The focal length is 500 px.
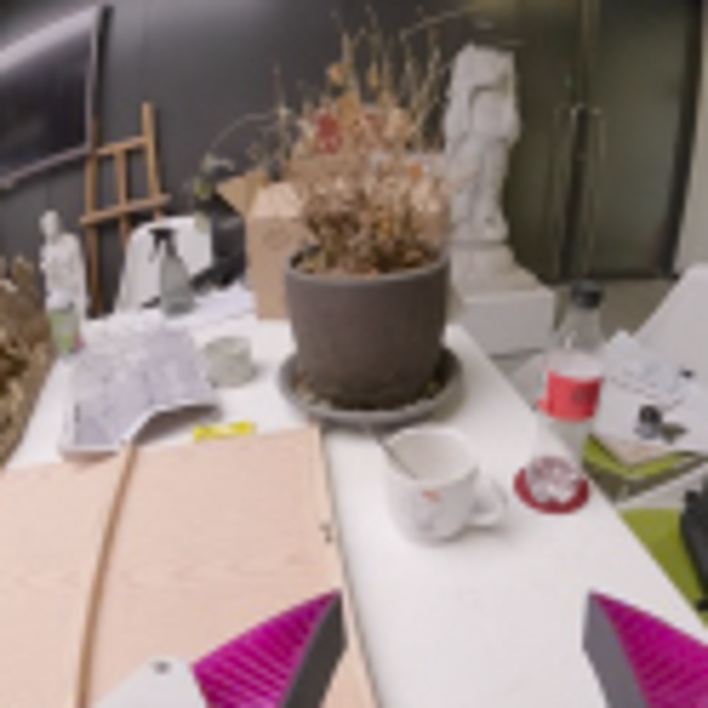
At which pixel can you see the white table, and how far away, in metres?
(488, 636), 0.363 metres

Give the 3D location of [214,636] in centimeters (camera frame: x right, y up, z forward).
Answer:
(-13.9, -24.1, 38.2)

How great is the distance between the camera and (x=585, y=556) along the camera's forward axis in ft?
1.39

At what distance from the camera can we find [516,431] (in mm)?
623

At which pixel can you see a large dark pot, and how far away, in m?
(368, 328), 0.598 m

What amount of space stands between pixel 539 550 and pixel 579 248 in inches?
129.58

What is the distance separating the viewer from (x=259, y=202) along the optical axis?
37.10 inches

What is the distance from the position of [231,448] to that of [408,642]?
356mm

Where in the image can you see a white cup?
[431,482]

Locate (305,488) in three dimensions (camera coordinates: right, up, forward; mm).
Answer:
(-59, -150, 557)

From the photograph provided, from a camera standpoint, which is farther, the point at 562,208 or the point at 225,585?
the point at 562,208

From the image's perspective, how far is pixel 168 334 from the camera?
961mm

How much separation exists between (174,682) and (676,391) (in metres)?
1.36

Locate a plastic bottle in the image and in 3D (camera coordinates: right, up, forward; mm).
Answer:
[573,385], at (197, -26, 420)

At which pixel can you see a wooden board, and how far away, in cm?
(145, 568), 45.9 cm

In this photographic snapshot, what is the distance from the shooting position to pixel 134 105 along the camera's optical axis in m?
2.12

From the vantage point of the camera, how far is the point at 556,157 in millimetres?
2933

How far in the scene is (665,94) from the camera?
9.128 ft

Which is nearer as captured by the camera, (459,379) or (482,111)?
(459,379)

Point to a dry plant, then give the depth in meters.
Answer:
[373,168], 0.628 meters

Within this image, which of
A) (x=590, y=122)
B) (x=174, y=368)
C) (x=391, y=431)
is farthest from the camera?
(x=590, y=122)

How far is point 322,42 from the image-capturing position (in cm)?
220.0

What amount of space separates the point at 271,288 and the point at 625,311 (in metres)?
2.73
